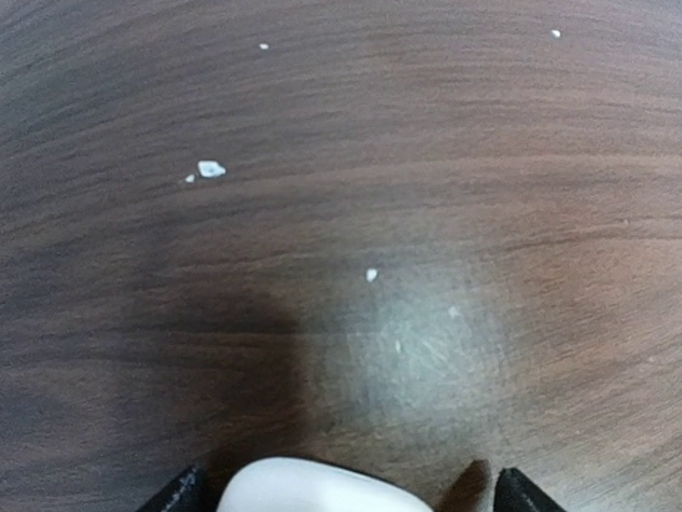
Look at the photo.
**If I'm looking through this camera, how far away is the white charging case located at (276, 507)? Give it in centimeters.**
8.3 centimetres.

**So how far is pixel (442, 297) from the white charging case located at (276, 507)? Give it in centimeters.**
6.7 centimetres.

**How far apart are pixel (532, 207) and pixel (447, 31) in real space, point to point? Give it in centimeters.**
7.0 centimetres.

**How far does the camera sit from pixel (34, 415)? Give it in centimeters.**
9.5 centimetres.

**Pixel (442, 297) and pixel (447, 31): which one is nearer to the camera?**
Pixel (442, 297).

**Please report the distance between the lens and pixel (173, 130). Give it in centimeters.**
11.8 centimetres.

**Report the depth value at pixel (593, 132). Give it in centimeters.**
12.4 centimetres.

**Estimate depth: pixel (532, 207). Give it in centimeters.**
11.6 centimetres.

